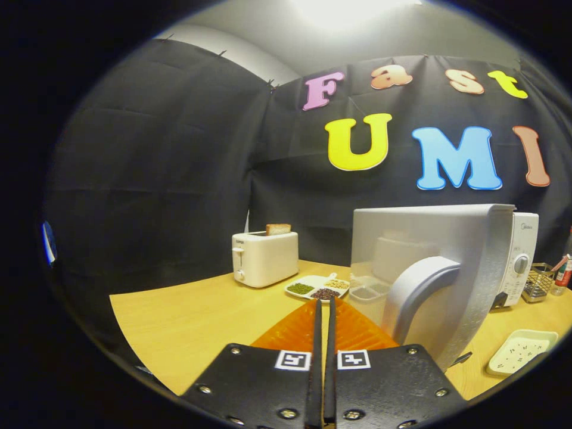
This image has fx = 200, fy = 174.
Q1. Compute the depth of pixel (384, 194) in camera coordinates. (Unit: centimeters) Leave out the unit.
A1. 66.0

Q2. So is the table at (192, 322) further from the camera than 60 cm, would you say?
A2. no

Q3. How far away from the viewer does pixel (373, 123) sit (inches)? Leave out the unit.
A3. 27.5

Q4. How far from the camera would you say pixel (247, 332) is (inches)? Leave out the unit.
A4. 11.4

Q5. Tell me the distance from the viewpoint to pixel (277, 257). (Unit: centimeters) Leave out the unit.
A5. 56.2

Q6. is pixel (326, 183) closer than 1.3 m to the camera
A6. yes

